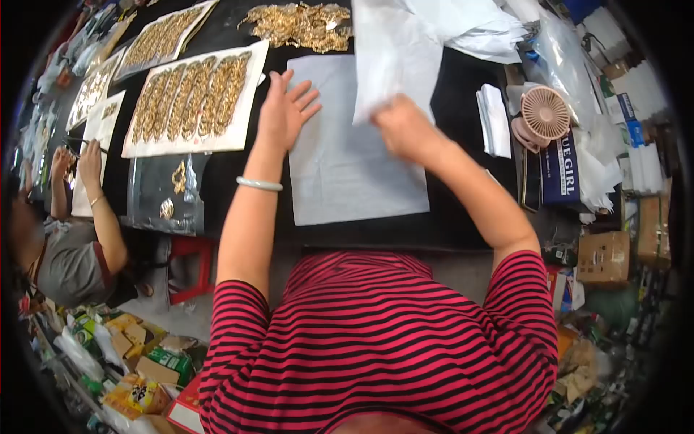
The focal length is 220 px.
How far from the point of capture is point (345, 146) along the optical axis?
0.390m

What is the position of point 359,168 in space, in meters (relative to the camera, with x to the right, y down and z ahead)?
(0.025, -0.088, 0.393)

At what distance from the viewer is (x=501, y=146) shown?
1.307 feet

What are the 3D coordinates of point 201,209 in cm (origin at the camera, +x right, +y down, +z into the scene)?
(-28.1, -1.5, 36.6)

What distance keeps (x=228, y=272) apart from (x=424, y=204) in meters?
0.356

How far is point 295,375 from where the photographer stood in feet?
0.550

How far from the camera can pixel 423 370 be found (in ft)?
0.514

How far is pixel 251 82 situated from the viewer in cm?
36.3

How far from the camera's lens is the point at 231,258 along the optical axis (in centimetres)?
28.8

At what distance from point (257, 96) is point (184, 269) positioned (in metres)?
1.098

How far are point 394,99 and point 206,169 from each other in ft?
1.180

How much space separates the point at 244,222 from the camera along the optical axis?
0.293 m

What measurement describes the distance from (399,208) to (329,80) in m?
0.297

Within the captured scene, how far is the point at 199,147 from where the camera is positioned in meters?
0.365

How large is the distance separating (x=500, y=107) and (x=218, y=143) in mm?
619

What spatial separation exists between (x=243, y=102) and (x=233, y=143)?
88mm

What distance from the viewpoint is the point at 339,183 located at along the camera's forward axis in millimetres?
389

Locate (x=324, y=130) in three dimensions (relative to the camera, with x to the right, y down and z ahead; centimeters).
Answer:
(-3.9, -16.1, 38.8)
